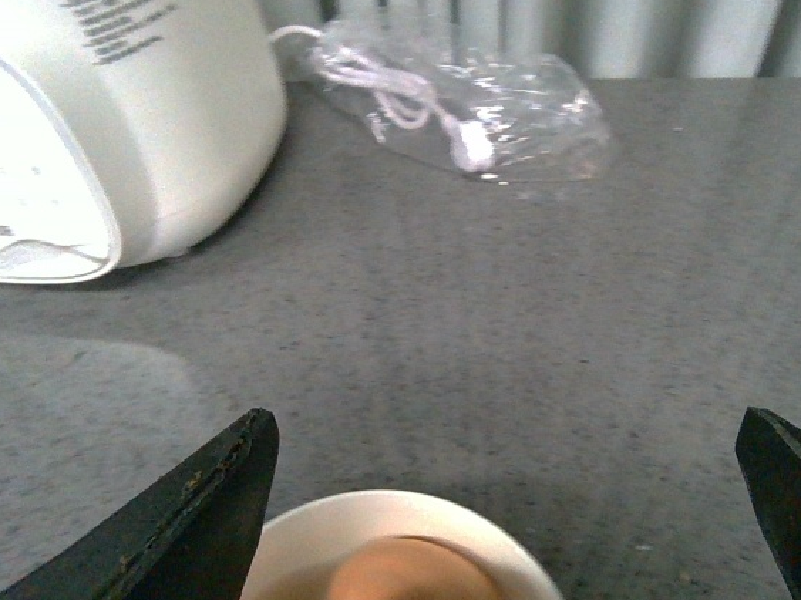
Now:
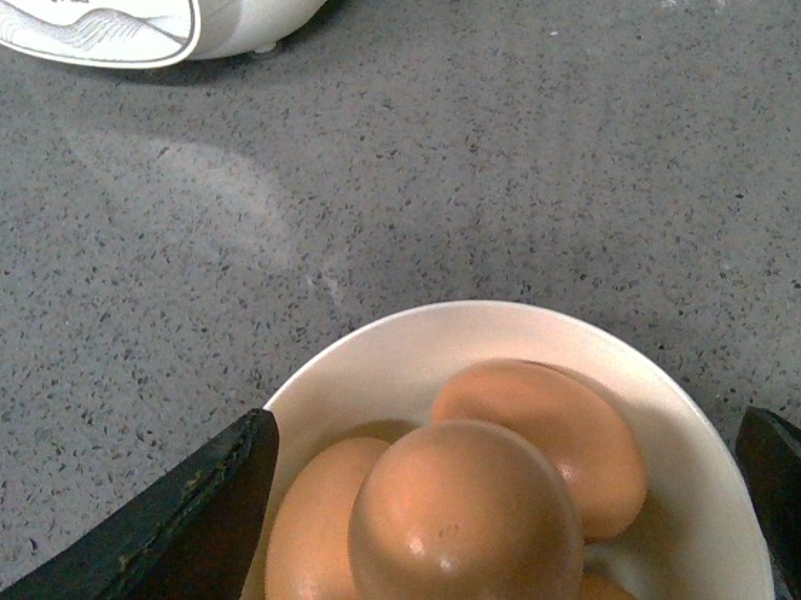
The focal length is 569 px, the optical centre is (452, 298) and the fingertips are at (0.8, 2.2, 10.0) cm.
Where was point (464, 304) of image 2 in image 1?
[350, 497]
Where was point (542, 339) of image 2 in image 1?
[417, 519]
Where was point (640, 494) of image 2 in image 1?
out of view
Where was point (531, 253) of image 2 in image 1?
[417, 428]
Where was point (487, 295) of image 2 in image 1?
[381, 470]
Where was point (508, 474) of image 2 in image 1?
out of view
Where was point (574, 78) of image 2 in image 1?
[447, 267]
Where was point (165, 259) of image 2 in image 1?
[79, 463]
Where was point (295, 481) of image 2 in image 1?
out of view
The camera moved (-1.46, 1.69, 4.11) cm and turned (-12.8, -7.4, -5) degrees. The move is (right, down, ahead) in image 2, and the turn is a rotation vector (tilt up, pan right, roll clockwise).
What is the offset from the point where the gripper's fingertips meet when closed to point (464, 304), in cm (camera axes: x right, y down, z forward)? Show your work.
Same point in image 1: (350, 497)
Lens distortion: small
Without the rotation = (350, 497) rotated by (12.8, 7.4, 5) degrees = (417, 355)
Disparity in y = 355 - 304 = 51 px
Pixels from centre = 355 - 298 = 57 px
Depth = (focal length * move down - pixels from centre * move ahead) / disparity = (569 * 1.69 - 57 * 4.11) / 51 = (961.61 - 234.27) / 51 = 727.34 / 51 = 14.3 cm
Right of the camera = (x - centre x) * depth / focal length = (464 - 452) * 14.3 / 569 = 0.3 cm
Down from the camera = (y - centre y) * depth / focal length = (304 - 298) * 14.3 / 569 = 0.2 cm
Offset = (right, down, depth) - fingertips = (0.3, 0.2, 14.3) - (0.8, 2.2, 10.0) = (-0.5, -2.0, 4.3) cm
Between the fingers? no
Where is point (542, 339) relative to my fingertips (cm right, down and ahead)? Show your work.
Same point in image 1: (417, 519)
Lens distortion: small
Without the rotation = (417, 519) rotated by (12.8, 7.4, 5) degrees = (478, 382)
Disparity in x = 478 - 542 = -64 px
Pixels from centre = 478 - 452 = 26 px
Depth = (focal length * move right - pixels from centre * move ahead) / disparity = (569 * (-1.46) - 26 * 4.11) / (-64) = (-830.74 - 106.86) / (-64) = -937.6 / (-64) = 14.7 cm
Right of the camera = (x - centre x) * depth / focal length = (542 - 452) * 14.7 / 569 = 2.3 cm
Down from the camera = (y - centre y) * depth / focal length = (339 - 298) * 14.7 / 569 = 1.1 cm
Offset = (right, down, depth) - fingertips = (2.3, 1.1, 14.7) - (0.8, 2.2, 10.0) = (1.5, -1.1, 4.7) cm
Between the fingers? no
